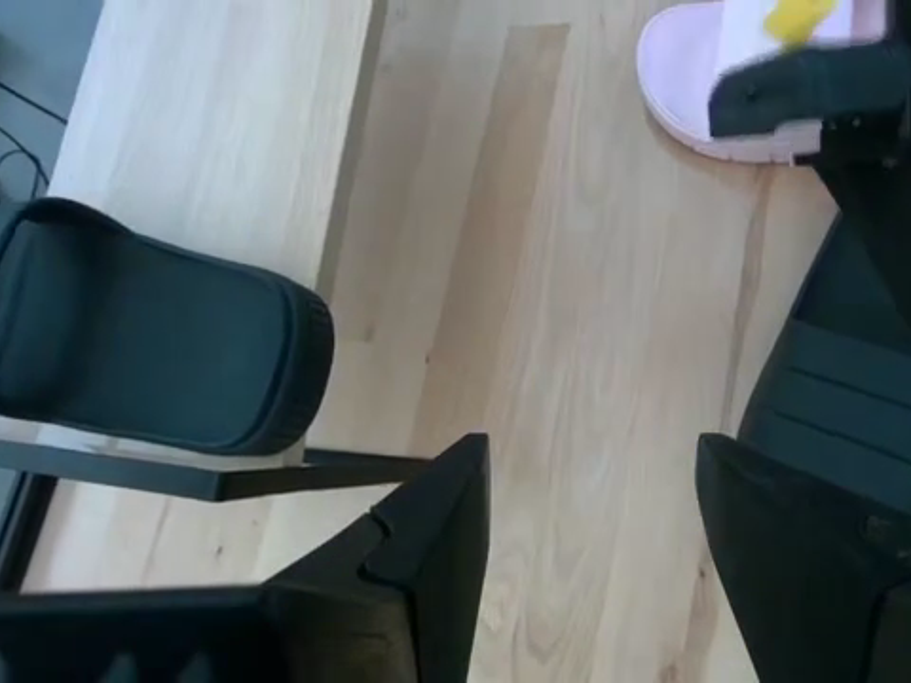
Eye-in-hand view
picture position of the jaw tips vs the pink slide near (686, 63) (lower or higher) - lower
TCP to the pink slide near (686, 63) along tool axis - 325 mm
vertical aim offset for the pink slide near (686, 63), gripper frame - up: 92 mm
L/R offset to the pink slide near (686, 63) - right: 83 mm
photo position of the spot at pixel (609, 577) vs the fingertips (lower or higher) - lower
